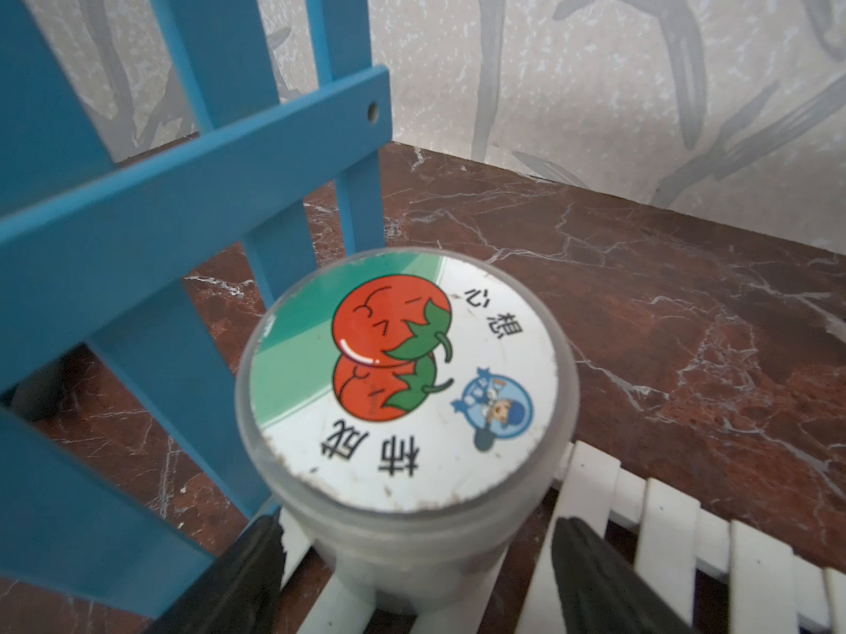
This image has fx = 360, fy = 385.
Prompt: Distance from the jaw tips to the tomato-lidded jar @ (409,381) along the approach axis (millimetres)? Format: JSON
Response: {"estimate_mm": 8}

